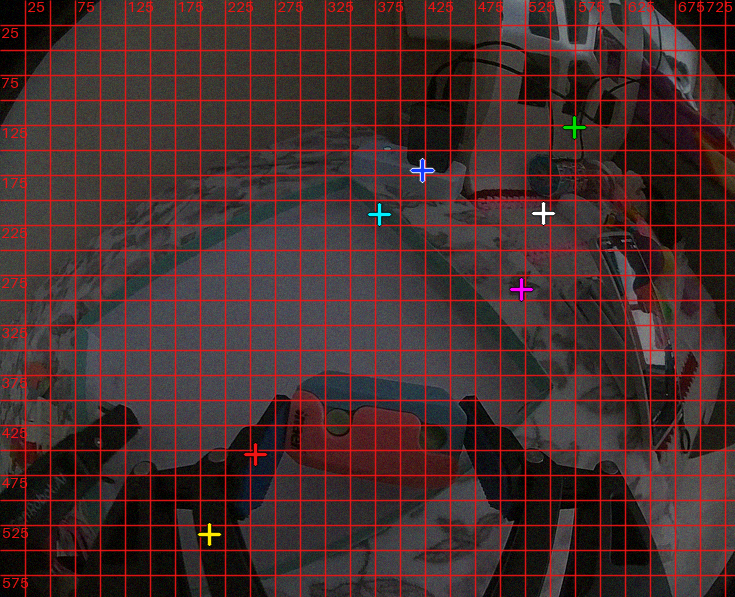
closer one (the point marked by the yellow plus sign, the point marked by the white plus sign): point marked by the yellow plus sign
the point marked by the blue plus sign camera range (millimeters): 238
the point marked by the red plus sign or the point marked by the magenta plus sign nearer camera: point marked by the red plus sign
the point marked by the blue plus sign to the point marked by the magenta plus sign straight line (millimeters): 143
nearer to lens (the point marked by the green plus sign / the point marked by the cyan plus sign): point marked by the cyan plus sign
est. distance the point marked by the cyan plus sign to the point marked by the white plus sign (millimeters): 213
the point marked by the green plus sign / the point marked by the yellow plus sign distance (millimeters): 498
